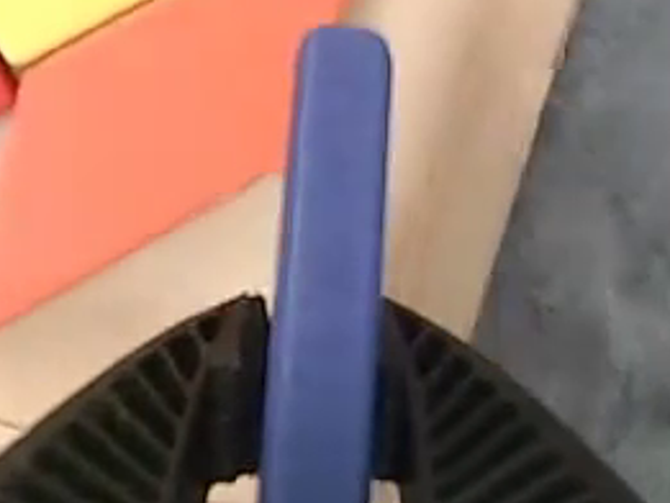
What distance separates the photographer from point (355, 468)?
0.388ft

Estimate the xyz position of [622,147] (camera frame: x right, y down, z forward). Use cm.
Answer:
(4.0, -1.5, 16.0)

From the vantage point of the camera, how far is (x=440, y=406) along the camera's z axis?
11.3 centimetres

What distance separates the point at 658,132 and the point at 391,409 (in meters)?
0.065

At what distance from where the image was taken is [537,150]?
0.521ft

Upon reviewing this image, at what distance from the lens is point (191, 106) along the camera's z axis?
0.481 feet

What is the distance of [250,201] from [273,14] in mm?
25

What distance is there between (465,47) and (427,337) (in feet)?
0.155

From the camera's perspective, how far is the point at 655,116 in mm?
160

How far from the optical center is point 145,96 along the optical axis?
14.6 cm

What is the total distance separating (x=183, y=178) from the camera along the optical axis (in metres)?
0.148

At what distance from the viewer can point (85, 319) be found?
0.155 m

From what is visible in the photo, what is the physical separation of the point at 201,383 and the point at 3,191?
0.154 feet

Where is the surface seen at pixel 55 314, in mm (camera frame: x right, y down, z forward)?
(-37, 8, 154)

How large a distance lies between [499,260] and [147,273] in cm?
4.8

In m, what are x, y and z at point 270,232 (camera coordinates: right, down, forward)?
(-0.009, -0.003, 0.156)

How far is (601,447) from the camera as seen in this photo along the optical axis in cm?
16.9

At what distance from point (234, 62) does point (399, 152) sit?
25 millimetres
